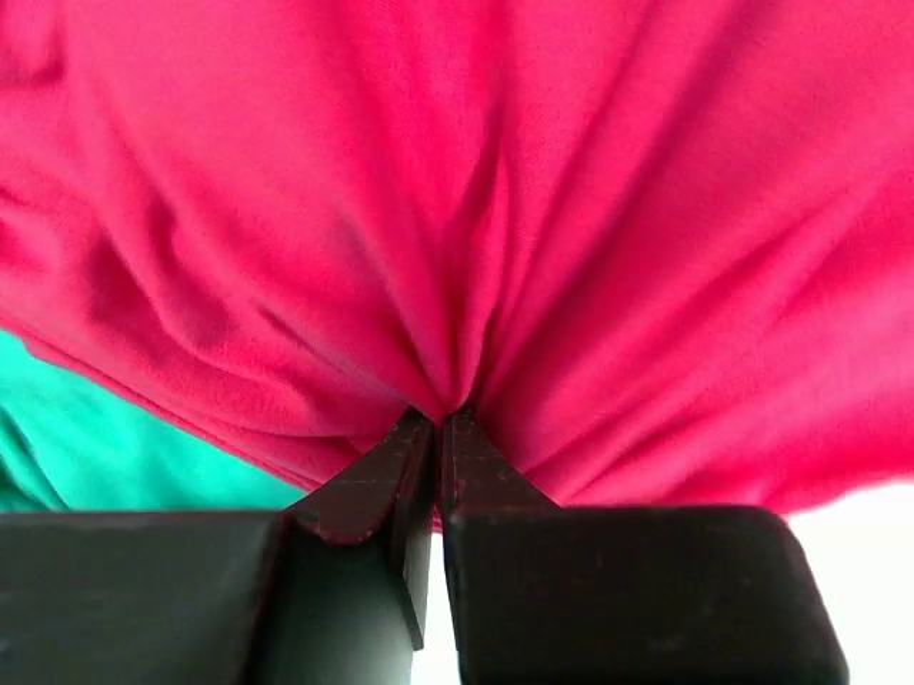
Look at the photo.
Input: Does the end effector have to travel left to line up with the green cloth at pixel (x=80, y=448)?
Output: yes
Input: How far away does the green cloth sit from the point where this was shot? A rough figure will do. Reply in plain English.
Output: 18 cm or so.
